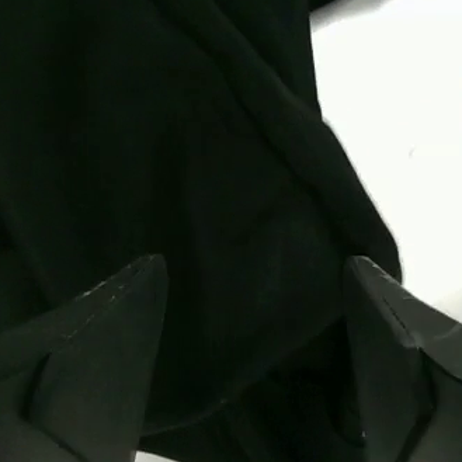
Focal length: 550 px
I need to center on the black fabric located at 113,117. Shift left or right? left
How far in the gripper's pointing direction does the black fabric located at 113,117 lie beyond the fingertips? about 6 cm
